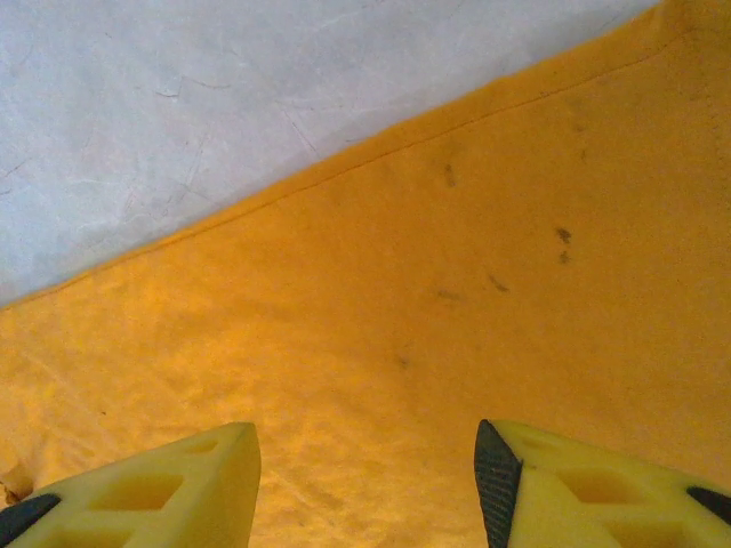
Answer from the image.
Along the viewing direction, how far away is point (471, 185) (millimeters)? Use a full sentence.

Point (471, 185) lies at roughly 123 millimeters from the camera.

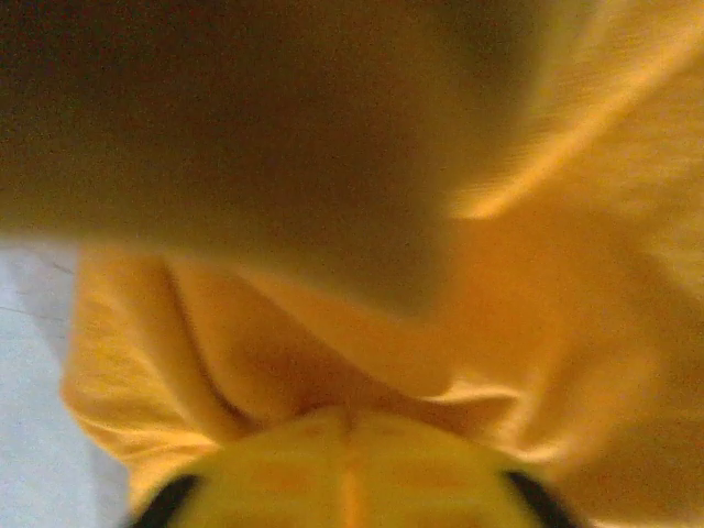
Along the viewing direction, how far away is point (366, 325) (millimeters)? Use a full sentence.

Point (366, 325) lies at roughly 91 millimeters from the camera.

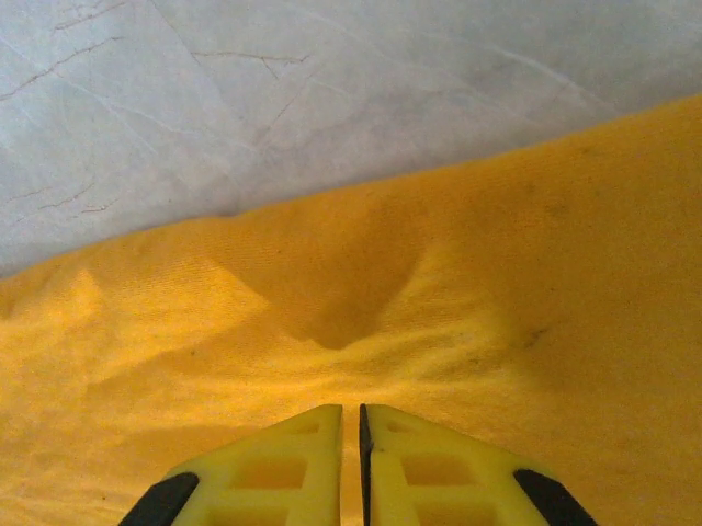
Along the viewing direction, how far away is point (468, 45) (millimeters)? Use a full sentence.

Point (468, 45) lies at roughly 74 millimeters from the camera.

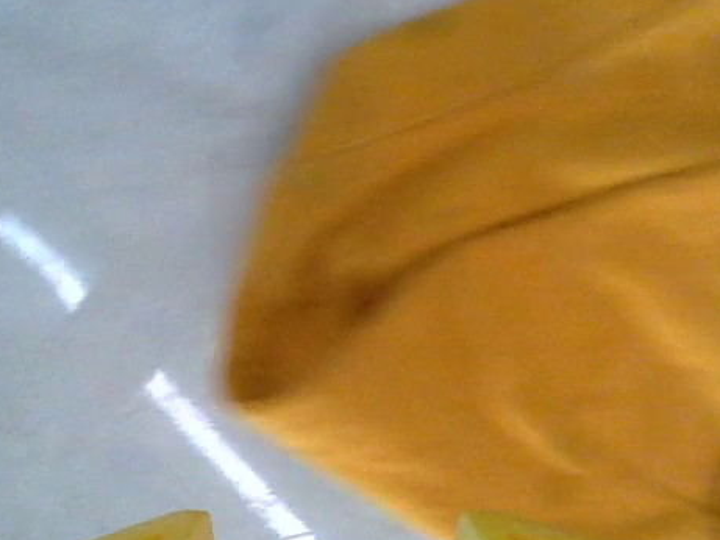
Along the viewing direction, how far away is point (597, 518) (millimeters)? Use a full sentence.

Point (597, 518) lies at roughly 178 millimeters from the camera.

